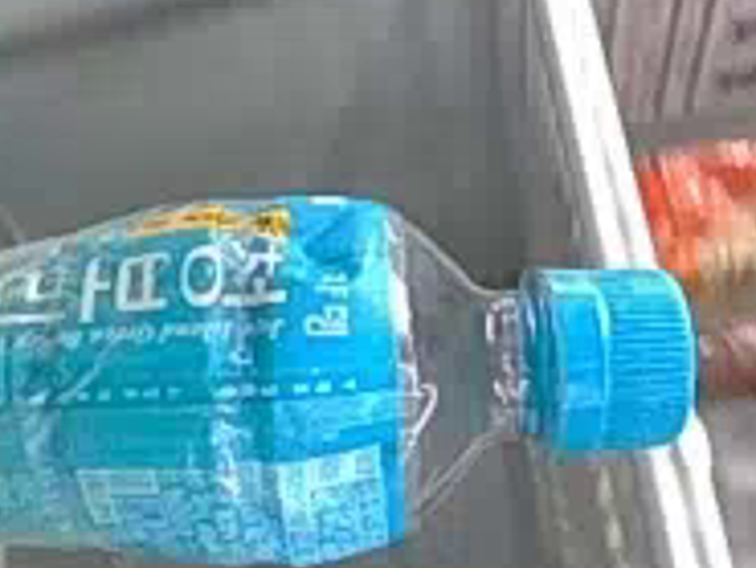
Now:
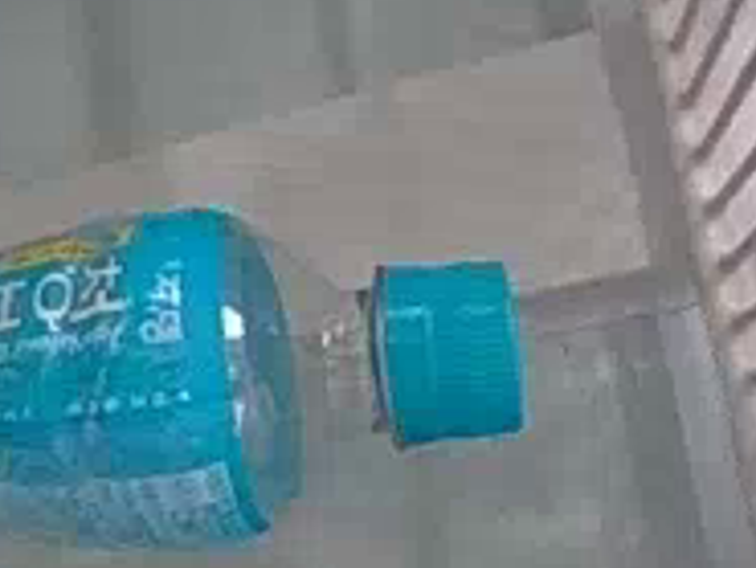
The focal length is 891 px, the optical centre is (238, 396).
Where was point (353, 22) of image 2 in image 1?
[409, 533]
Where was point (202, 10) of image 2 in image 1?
hidden
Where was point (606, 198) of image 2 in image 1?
out of view
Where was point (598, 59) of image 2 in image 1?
out of view
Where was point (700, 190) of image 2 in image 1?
out of view
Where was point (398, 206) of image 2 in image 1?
out of view
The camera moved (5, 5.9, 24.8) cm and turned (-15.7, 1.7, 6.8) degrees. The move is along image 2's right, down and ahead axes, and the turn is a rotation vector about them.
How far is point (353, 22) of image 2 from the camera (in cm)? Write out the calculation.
Same point in image 1: (409, 533)
Lens distortion: small
With the camera's turn undone = (409, 533) rotated by (15.7, -1.7, -6.8) degrees = (382, 268)
Disparity in y = 268 − 22 = 246 px
Pixels from centre = 268 − 396 = -128 px
Depth = (focal length × move down − pixels from centre × move ahead) ÷ disparity = (891 × 5.9 − (-128) × 24.8) ÷ 246 = (5256.9 − (-3174.4)) ÷ 246 = 8431.3 ÷ 246 = 34.3 cm
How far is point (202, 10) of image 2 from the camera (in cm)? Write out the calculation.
Same point in image 1: hidden, so can't triangulate
Depth by eye ≈ 35.2 cm
